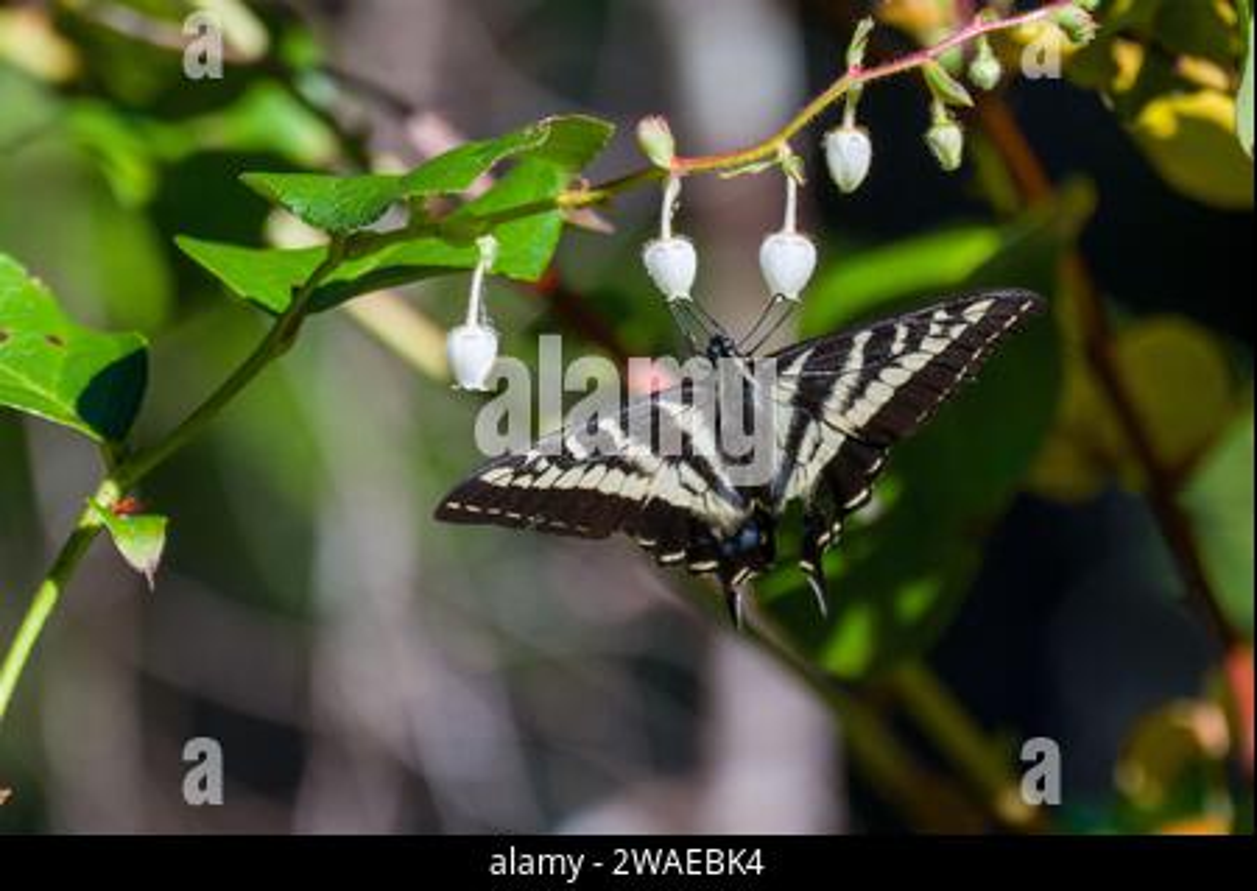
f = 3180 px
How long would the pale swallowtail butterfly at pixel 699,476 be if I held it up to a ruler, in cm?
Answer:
8.5
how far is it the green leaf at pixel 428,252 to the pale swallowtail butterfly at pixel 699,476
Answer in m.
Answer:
0.089
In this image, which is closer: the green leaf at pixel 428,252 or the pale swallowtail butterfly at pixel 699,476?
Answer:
green leaf
